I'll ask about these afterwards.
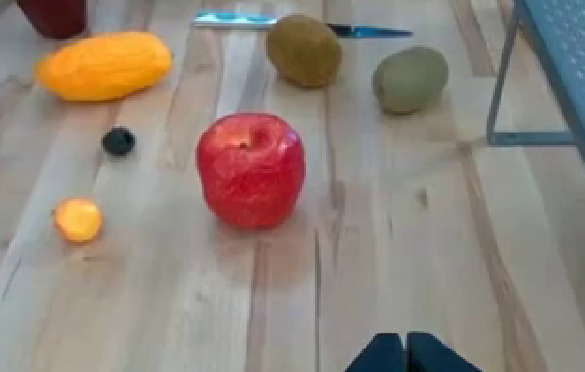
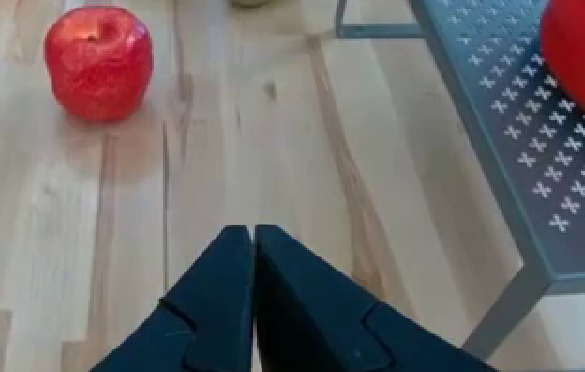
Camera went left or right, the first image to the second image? right
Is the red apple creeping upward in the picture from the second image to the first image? no
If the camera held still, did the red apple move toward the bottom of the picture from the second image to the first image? yes
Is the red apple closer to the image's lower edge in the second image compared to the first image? no
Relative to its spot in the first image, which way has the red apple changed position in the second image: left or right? left
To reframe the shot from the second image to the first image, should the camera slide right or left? left
